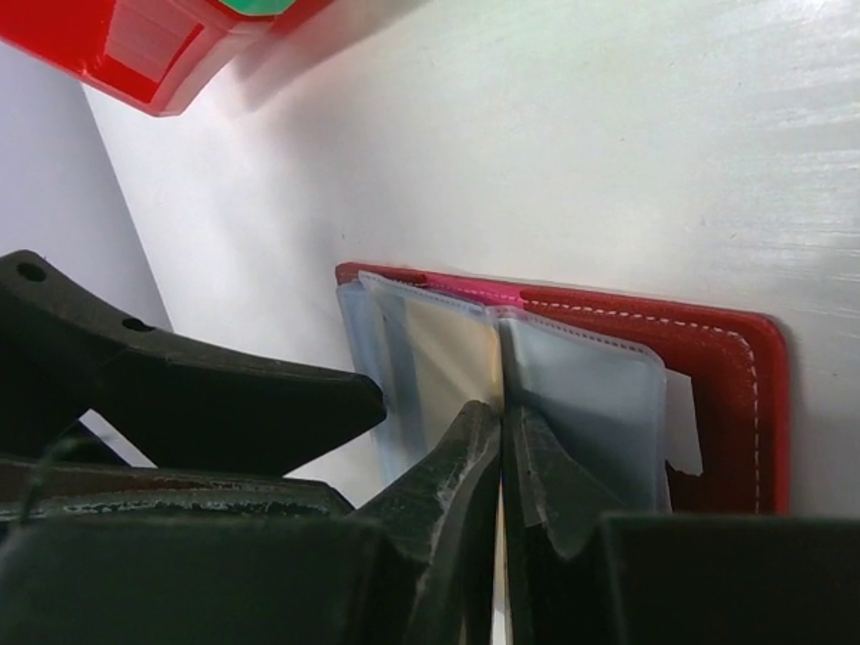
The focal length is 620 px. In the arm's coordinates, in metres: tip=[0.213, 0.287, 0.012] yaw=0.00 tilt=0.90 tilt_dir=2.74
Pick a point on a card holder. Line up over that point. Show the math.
Card holder: pixel (718, 344)
Where the gripper would land: (503, 417)
Error right in the image: about 0.048 m
Error up in the image: about 0.042 m
Image right, in the arm's axes = (cos(yaw), sin(yaw)) = (cos(0.00), sin(0.00)) = (1.000, 0.000)
Image up, in the arm's axes = (-sin(yaw), cos(yaw)) = (0.000, 1.000)
Move = error right * image right + error up * image up = 0.048 * (1.000, 0.000) + 0.042 * (0.000, 1.000) = (0.048, 0.042) m
New position = tip + move = (0.213, 0.287) + (0.048, 0.042) = (0.261, 0.329) m
Length of the move = sqrt(0.048^2 + 0.042^2) = 0.064 m
Lined up to begin with (within 0.02 m)? 0.064 >= 0.02, so no
